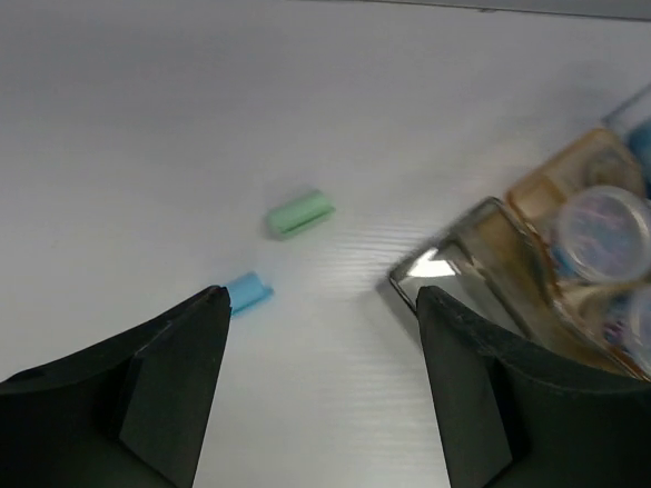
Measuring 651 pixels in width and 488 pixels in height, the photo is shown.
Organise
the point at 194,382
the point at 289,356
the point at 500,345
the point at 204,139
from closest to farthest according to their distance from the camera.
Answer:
the point at 500,345 → the point at 194,382 → the point at 289,356 → the point at 204,139

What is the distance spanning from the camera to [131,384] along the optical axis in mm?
82

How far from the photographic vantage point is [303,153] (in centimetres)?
31.1

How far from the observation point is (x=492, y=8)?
35.0 centimetres

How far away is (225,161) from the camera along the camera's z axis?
307 mm

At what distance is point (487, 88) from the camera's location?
329 millimetres

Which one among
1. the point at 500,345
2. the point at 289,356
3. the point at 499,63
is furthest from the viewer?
the point at 499,63

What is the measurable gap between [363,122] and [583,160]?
147 millimetres

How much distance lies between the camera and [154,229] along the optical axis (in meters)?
0.295

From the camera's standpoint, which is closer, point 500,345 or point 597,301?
point 500,345

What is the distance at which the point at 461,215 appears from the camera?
30.7cm

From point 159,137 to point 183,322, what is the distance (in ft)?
0.773

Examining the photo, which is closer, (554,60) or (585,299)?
(585,299)

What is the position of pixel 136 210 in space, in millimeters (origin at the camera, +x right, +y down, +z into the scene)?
(-128, -23, 297)

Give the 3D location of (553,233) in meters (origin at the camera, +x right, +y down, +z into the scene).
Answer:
(0.135, -0.006, 0.252)

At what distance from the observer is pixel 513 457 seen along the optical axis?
6.6 cm

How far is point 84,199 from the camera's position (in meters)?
0.297

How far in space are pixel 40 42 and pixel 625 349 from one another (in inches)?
17.30

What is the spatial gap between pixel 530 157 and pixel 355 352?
193 mm

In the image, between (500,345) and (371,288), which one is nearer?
(500,345)

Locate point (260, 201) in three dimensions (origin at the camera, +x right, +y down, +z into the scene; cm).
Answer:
(-4.4, -2.9, 30.2)

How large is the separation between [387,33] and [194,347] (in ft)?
0.991

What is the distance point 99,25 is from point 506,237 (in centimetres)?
32.5
